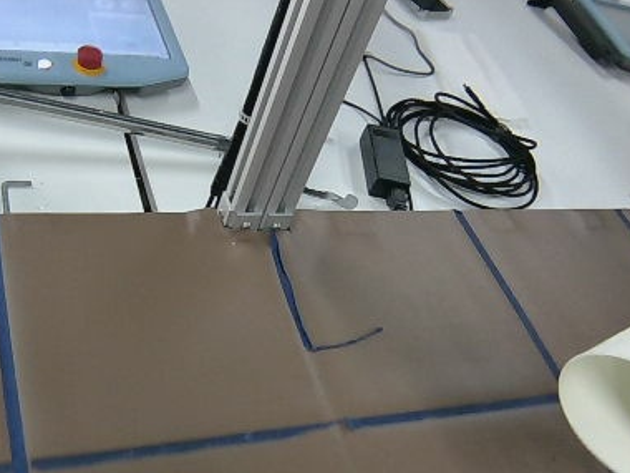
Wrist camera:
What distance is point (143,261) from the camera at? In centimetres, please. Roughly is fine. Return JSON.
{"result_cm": 65}

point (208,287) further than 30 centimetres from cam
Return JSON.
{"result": true}

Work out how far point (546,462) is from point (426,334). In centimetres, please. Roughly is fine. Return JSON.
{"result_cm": 15}

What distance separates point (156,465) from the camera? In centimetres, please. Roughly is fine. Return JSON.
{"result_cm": 53}

